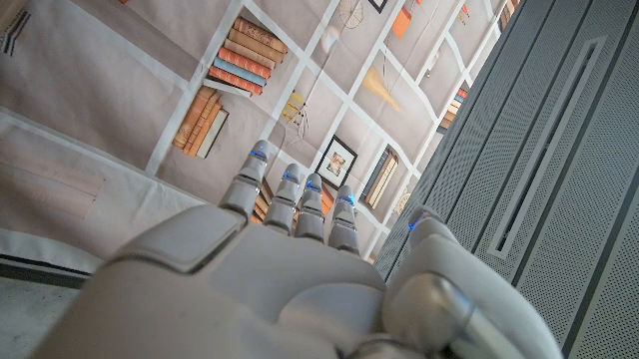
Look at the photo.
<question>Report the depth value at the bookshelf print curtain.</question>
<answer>Around 373 mm</answer>
